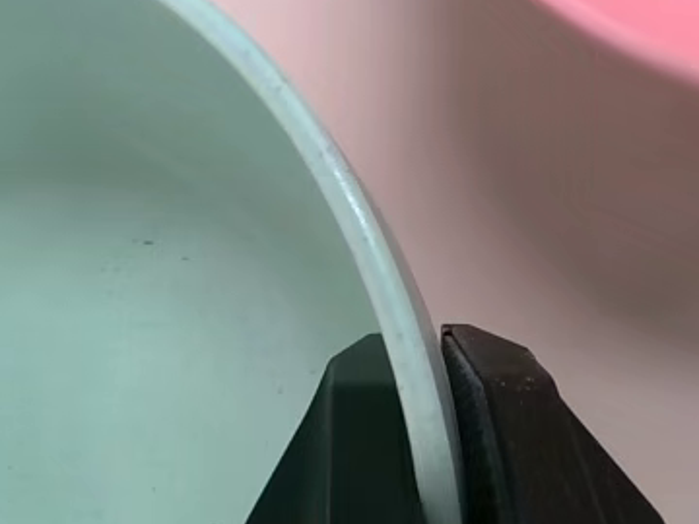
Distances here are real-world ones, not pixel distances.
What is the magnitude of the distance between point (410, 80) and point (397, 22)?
0.013 m

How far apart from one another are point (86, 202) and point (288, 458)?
0.076m

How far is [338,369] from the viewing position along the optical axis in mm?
75

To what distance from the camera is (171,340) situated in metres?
0.125

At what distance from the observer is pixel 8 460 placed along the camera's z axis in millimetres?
138

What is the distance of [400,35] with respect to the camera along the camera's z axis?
16.3cm

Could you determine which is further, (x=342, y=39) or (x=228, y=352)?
(x=342, y=39)

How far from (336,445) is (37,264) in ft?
0.289

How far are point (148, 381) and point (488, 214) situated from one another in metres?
0.071

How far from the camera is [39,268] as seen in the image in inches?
5.29

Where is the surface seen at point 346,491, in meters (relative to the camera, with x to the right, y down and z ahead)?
(0.000, 0.019, 0.062)

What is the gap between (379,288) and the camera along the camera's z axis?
0.070 meters

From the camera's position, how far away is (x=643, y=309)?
137mm

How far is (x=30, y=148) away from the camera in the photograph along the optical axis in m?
0.125

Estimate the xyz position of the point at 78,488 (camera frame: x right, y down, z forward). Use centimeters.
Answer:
(-4.8, 4.0, 13.3)

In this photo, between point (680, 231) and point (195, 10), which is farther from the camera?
point (680, 231)

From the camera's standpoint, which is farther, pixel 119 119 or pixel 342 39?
pixel 342 39

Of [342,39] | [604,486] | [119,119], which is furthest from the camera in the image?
[342,39]

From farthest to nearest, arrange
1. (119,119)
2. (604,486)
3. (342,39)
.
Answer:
1. (342,39)
2. (119,119)
3. (604,486)

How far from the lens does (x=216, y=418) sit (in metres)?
0.121

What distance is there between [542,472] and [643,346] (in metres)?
0.081

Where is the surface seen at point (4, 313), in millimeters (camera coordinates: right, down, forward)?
(-62, 9, 138)
